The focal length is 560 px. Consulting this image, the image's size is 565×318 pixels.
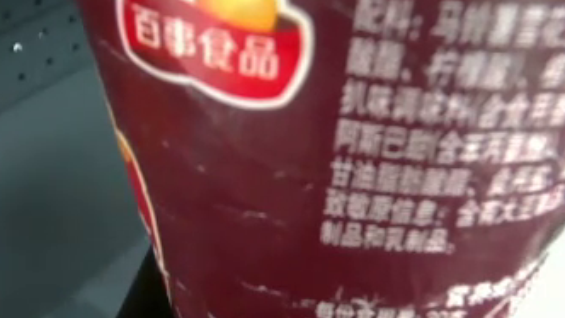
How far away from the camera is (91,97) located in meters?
0.41

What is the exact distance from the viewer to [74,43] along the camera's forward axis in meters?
0.40

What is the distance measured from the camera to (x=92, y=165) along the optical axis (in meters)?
0.36

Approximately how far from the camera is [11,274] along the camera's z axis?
0.955 feet

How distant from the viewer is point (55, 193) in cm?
33.8

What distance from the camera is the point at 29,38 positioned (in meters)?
0.36
